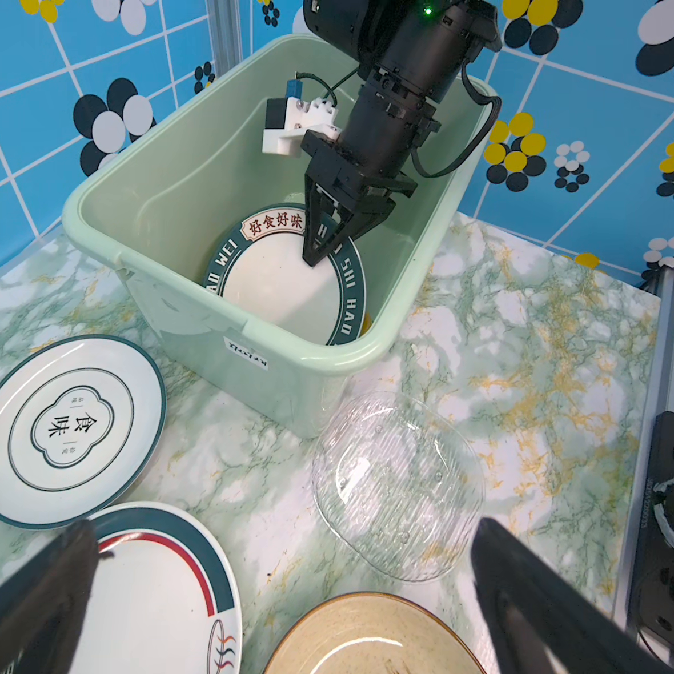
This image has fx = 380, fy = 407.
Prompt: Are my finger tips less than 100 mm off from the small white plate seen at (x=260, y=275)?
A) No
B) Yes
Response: A

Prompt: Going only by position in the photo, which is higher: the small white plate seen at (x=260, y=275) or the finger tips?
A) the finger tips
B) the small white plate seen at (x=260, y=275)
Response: B

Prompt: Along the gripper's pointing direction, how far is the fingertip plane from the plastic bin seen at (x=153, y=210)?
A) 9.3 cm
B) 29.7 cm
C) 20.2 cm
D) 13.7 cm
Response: B

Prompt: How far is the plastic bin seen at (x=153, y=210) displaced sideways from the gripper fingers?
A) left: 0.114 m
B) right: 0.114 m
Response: A

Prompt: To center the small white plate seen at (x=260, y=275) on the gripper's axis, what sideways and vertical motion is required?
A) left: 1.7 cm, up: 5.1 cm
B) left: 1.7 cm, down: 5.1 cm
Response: B

